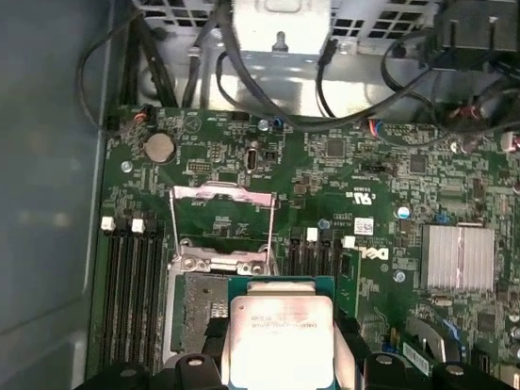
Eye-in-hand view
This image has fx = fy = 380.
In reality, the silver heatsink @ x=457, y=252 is 4.6 centimetres wide.
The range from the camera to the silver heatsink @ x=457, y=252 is 24.6 centimetres.
